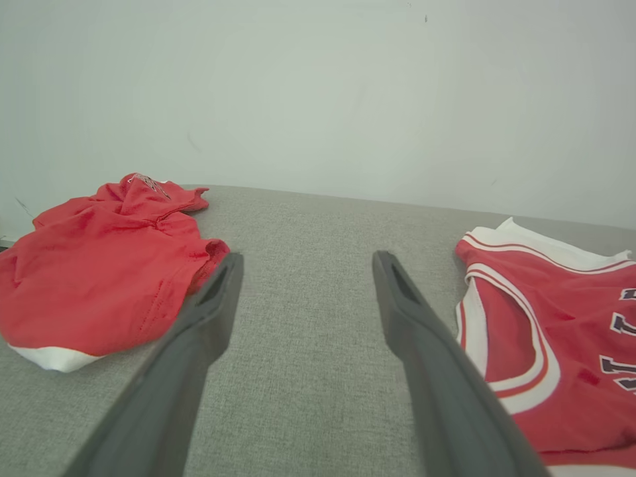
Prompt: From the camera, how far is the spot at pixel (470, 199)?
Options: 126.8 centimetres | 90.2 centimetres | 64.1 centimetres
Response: 64.1 centimetres

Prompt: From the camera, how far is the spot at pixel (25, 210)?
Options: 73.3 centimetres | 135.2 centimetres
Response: 73.3 centimetres

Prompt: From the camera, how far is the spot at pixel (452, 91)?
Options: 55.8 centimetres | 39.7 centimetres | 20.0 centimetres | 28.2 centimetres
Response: 55.8 centimetres

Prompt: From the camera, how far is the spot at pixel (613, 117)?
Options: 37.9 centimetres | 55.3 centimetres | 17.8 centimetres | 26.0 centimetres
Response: 55.3 centimetres

